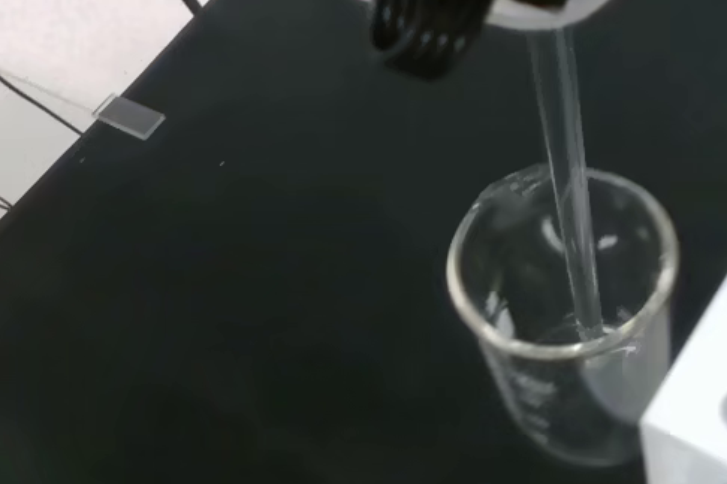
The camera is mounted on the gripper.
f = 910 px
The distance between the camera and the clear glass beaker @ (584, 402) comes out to 28.6 cm.
